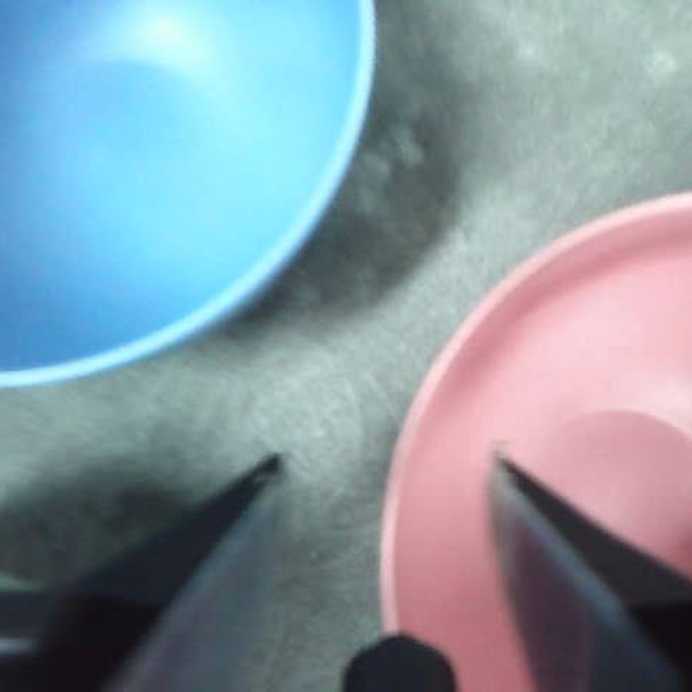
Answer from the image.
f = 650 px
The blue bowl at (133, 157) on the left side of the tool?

Yes.

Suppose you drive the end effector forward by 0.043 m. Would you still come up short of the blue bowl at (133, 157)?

Yes.

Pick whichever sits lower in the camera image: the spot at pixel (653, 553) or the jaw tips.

The spot at pixel (653, 553).

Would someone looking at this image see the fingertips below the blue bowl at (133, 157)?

Yes.

